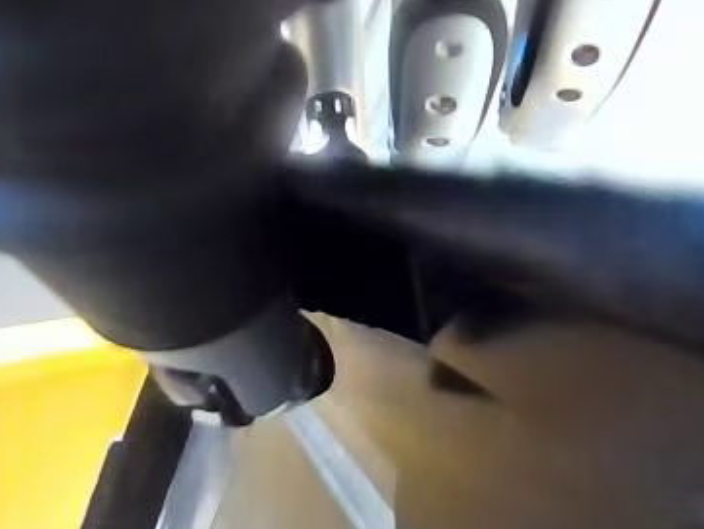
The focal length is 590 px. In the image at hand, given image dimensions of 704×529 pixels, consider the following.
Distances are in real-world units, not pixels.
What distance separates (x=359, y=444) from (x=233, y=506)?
41 millimetres

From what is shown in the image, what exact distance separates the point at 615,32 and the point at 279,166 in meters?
0.06

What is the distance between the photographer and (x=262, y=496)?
126 millimetres

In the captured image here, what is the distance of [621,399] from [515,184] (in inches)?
1.16

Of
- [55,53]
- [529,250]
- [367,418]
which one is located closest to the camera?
[55,53]

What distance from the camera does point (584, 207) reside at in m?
0.07

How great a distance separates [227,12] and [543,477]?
66 millimetres

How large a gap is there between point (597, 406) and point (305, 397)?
0.05 metres

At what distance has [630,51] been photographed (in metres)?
0.09

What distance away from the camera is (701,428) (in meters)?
0.06

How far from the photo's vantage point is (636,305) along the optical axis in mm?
66

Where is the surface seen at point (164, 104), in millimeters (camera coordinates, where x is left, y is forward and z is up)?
(17, 54, 15)

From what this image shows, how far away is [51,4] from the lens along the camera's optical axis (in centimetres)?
4.5

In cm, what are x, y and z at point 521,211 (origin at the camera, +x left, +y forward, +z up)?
(-2.2, 7.5, 0.7)

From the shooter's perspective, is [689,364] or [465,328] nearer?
[689,364]

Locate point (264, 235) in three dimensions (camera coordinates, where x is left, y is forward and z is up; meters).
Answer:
(0.011, 0.075, 0.004)

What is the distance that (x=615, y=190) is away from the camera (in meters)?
0.07

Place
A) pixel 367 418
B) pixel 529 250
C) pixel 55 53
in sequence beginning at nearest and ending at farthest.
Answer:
pixel 55 53 → pixel 529 250 → pixel 367 418

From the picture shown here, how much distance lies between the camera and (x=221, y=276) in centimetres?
7.4

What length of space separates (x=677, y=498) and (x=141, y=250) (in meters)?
0.07

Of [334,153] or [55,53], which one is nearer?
[55,53]

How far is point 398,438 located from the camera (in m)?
0.10

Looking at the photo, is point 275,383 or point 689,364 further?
point 275,383
